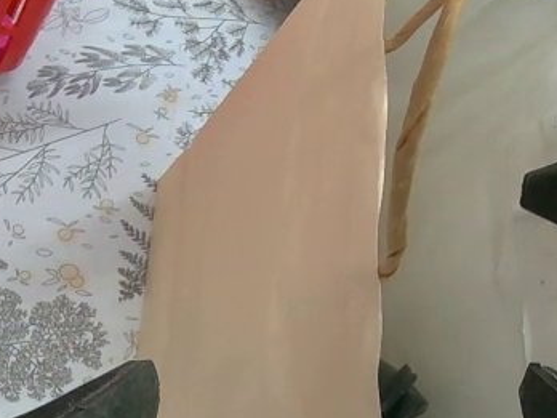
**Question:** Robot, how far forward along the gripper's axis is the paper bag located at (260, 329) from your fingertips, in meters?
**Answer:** 0.061 m

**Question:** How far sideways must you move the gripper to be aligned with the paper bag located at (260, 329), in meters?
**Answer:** 0.031 m left

